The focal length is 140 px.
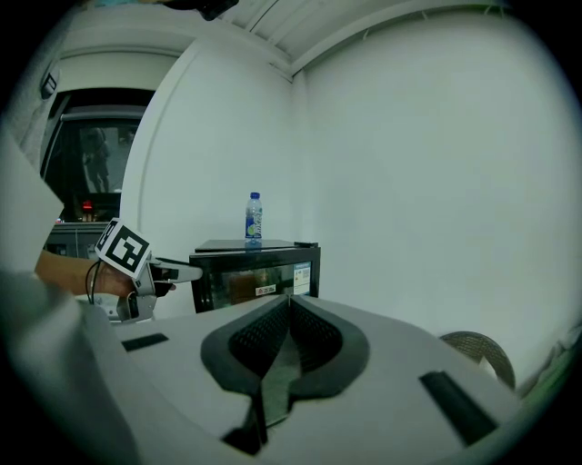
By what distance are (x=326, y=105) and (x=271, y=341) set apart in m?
1.260

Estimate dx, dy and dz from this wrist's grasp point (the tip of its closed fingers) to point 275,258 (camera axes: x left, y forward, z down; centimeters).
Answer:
(3.7, 26.1, 2.5)

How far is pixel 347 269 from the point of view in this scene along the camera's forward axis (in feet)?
2.432

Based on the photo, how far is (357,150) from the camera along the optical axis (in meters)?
0.684

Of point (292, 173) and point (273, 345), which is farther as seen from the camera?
point (292, 173)

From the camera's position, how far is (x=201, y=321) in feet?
0.200

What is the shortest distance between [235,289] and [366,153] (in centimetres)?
86.6

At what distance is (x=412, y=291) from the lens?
1.604ft

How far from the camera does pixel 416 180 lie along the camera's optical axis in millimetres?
482

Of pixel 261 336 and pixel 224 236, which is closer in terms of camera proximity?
pixel 261 336

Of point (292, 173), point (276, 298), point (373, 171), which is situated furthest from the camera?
point (292, 173)

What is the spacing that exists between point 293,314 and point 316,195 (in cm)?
85.3

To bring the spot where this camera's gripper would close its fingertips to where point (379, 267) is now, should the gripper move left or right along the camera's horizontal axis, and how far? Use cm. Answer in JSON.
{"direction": "right", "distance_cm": 45.2}

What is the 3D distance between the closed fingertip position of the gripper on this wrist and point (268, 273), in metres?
0.262

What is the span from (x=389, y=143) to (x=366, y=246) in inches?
21.96

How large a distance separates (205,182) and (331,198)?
72.2 centimetres

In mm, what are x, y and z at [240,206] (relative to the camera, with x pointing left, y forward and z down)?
(297, 758, -133)

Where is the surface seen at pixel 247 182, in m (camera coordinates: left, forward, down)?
(0.267, 0.784, -0.287)

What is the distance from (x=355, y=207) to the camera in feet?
2.342

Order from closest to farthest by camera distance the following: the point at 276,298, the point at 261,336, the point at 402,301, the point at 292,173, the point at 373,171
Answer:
the point at 261,336 < the point at 276,298 < the point at 402,301 < the point at 373,171 < the point at 292,173

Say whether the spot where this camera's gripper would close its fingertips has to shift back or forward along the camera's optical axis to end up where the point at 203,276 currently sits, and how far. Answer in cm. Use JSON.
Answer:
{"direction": "forward", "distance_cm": 15.9}

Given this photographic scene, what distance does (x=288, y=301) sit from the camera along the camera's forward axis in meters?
0.101

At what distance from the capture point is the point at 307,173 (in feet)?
3.053

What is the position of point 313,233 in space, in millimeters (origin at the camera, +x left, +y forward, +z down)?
(-141, 905, 28)

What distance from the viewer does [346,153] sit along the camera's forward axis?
73.5 cm

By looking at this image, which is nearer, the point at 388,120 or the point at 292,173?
the point at 388,120

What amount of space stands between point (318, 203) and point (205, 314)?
34.08 inches
